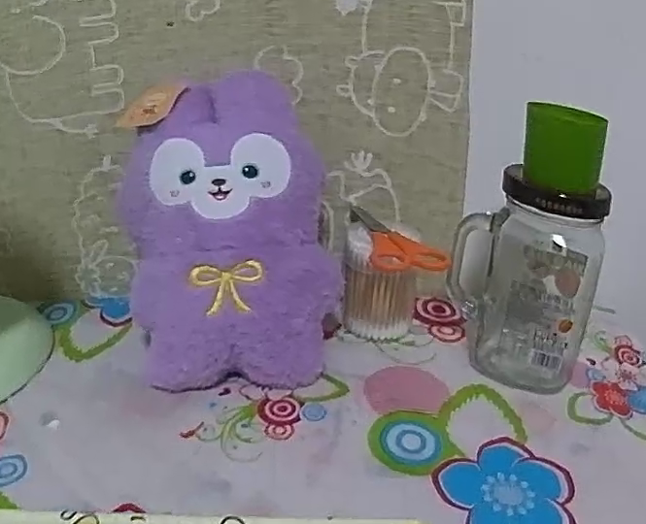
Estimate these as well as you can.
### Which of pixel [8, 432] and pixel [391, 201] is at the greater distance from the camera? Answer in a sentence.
Looking at pixel [8, 432] and pixel [391, 201], the one further back is pixel [391, 201].

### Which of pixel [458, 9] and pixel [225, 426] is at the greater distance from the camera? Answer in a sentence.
Looking at pixel [458, 9] and pixel [225, 426], the one further back is pixel [458, 9].

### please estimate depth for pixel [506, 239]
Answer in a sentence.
Pixel [506, 239] is at a depth of 0.376 m.

